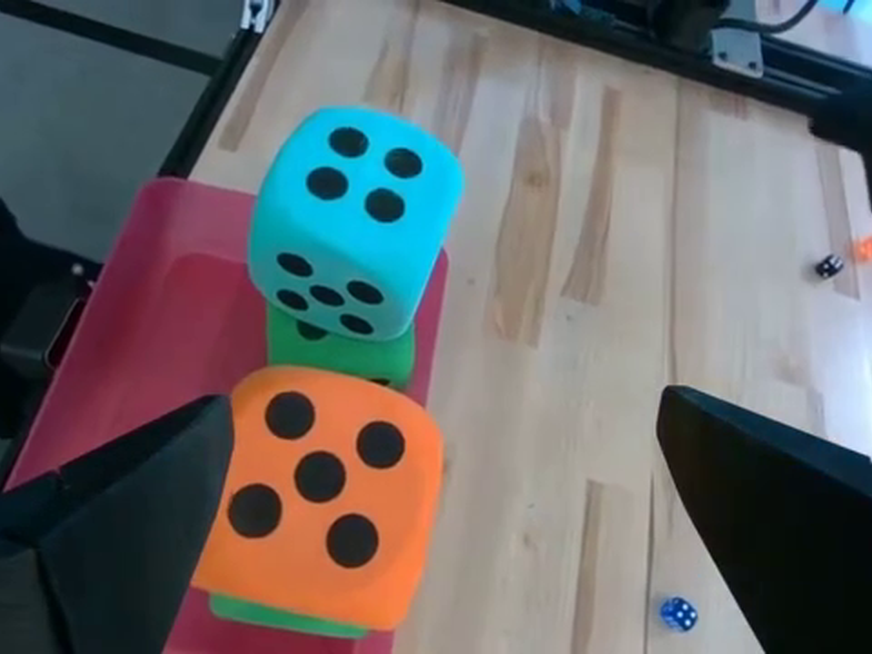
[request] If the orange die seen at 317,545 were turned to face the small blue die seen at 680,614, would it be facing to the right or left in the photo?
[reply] right
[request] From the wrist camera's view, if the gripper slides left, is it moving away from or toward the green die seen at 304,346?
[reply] toward
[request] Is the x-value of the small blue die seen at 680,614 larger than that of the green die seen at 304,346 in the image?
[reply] yes
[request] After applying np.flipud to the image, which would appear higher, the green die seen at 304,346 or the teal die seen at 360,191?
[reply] the green die
